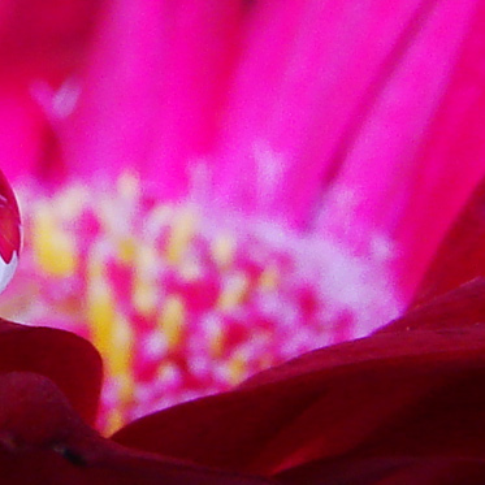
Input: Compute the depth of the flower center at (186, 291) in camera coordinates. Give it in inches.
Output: 2.1 inches.
